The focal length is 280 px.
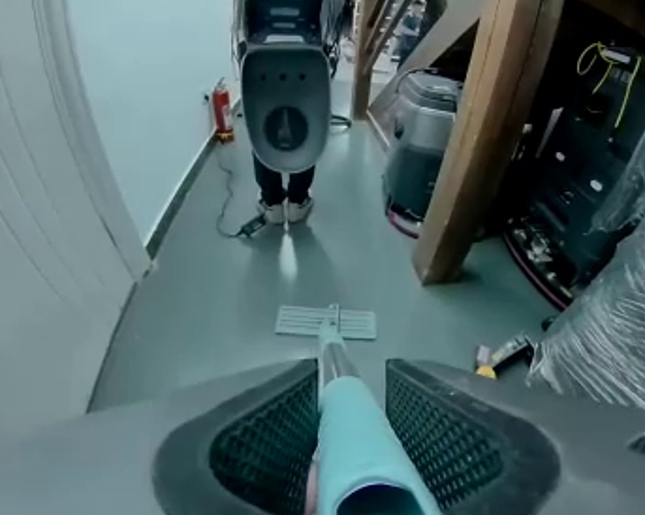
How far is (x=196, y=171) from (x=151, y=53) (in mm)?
962

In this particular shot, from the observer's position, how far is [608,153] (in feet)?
2.707

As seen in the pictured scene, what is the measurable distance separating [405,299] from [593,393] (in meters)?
0.865

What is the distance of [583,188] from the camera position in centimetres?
99.2

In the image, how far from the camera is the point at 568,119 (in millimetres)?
984

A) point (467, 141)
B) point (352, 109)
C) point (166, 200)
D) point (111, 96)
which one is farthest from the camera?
point (352, 109)

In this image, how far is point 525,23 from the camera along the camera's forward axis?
52.3cm

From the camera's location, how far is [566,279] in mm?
1198

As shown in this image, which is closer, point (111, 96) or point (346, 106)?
point (111, 96)

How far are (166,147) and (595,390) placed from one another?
7.099ft

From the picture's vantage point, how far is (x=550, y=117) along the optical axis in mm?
1077

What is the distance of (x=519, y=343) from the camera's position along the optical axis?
3.257ft

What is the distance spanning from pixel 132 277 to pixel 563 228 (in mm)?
2155

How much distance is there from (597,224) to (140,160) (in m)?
1.833

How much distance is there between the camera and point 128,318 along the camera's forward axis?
1186mm

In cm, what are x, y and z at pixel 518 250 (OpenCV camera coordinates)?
(112.7, -1.7, 142.8)

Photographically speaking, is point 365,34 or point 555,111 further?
point 365,34

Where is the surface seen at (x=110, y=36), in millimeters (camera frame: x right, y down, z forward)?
(-910, -877, 829)

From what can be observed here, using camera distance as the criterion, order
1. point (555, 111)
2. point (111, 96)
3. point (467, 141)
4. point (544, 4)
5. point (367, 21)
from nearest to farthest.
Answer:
point (544, 4), point (467, 141), point (111, 96), point (555, 111), point (367, 21)

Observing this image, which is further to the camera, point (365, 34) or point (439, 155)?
point (365, 34)

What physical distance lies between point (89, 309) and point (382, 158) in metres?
2.267

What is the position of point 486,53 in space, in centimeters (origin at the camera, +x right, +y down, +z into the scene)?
(50.6, -63.3, 66.6)

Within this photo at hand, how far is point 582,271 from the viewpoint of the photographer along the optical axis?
109.0 cm
